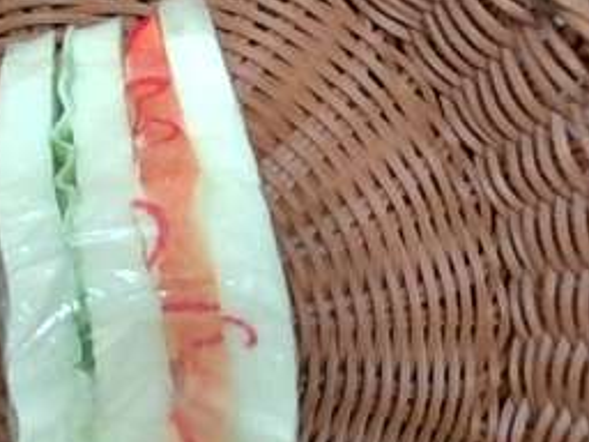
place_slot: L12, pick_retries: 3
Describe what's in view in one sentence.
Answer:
A plastic-wrapped white-bread sandwich with green and orange-red layers, printed with red markings, sits on the left of a brown woven wicker basket.
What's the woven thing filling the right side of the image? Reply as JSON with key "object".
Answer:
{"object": "wicker basket"}
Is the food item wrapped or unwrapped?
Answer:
Wrapped in clear plastic
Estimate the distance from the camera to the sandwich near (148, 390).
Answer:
14.5 cm
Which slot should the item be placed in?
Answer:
L12
